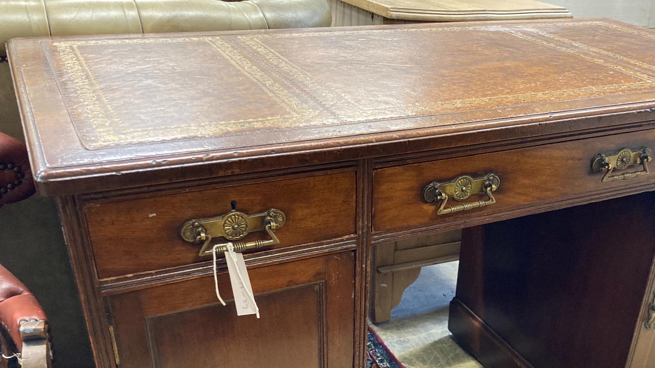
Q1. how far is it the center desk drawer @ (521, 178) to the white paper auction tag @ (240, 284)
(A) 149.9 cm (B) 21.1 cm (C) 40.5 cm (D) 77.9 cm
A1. C

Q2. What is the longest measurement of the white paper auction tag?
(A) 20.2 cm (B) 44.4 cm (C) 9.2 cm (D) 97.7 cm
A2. C

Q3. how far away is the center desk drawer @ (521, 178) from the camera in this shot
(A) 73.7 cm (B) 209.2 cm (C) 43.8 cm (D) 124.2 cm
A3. D

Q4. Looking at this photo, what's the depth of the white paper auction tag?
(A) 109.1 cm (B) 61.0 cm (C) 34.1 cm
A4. A

